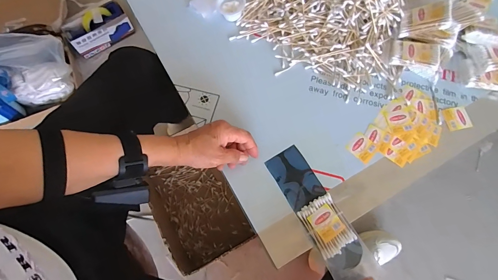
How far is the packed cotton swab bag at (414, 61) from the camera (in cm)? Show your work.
Edges: (389, 61), (440, 61)
Physical size ≈ 8.9 cm
Size in pixels = 440 - 389 = 51 px
Focal length ≈ 290 px
Depth = focal length * physical size / size in pixels = 290 * 8.9 / 51 = 50.6 cm
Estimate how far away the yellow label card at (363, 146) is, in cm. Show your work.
Edges: (351, 139), (373, 156)
Physical size ≈ 4.5 cm
Size in pixels = sqrt((373 - 351)^2 + (156 - 139)^2) = 28 px
Depth = focal length * physical size / size in pixels = 290 * 4.5 / 28 = 46.6 cm
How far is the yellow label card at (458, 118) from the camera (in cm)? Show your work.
Edges: (444, 121), (468, 115)
Physical size ≈ 4.3 cm
Size in pixels = sqrt((468 - 444)^2 + (121 - 115)^2) = 25 px
Depth = focal length * physical size / size in pixels = 290 * 4.3 / 25 = 49.9 cm
